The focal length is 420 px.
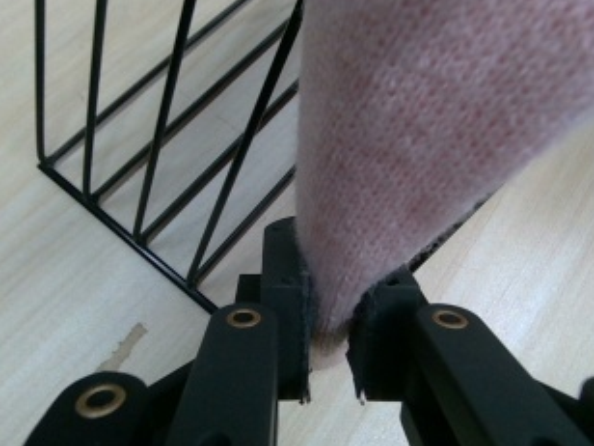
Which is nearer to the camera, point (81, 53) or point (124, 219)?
point (124, 219)

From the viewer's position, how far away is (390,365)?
82mm

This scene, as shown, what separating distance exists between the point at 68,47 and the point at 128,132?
0.222 feet

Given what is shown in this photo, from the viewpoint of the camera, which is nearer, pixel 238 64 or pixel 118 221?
pixel 118 221

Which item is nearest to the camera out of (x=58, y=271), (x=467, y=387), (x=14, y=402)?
(x=467, y=387)

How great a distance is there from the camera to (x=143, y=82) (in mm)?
226

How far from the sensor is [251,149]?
0.221 m

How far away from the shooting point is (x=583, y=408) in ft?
0.193

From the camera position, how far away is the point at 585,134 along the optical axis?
255mm

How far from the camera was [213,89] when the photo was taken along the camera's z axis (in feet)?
0.747

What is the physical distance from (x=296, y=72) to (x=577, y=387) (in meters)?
0.216

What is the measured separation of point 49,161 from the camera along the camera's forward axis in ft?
0.656

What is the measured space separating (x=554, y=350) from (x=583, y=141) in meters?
0.128

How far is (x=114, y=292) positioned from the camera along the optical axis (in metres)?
0.186

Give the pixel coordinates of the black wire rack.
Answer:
(155, 159)

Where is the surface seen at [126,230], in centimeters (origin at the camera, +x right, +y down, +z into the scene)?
(-8.0, 0.4, 19.4)

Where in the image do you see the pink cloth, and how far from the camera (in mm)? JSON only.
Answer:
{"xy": [413, 139], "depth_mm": 61}

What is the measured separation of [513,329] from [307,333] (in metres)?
0.163

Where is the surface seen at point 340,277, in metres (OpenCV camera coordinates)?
(0.008, 0.010, 0.081)
